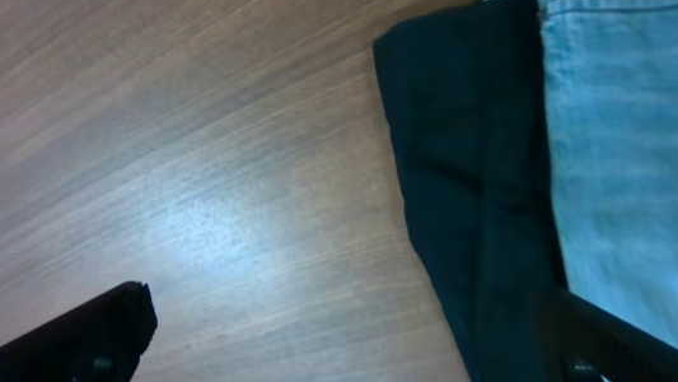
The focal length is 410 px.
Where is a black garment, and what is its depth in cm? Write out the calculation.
Location: (457, 57)
Endpoints: (405, 198), (548, 184)
Apparent span = sqrt((548 - 405)**2 + (198 - 184)**2) = 144 px
Actual span ~ 7.4 cm
Distance = focal length * actual span / apparent span = 410 * 7.4 / 144 = 21.1 cm
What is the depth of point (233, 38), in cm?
29.6
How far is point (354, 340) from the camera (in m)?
0.260
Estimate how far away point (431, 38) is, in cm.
22.4
